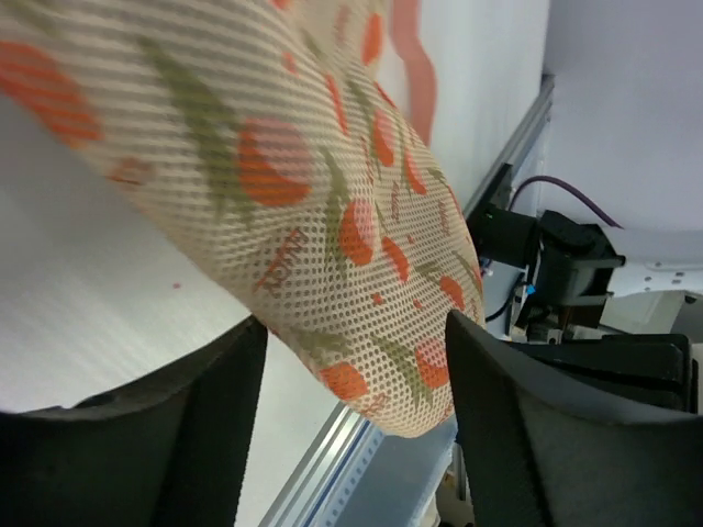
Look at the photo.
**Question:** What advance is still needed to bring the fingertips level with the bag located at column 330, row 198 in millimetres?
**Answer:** The bag located at column 330, row 198: 30 millimeters.

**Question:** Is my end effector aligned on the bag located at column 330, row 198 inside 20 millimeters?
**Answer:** no

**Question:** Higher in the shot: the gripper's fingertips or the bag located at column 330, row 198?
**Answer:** In the shot, the bag located at column 330, row 198 appears higher than the gripper's fingertips.

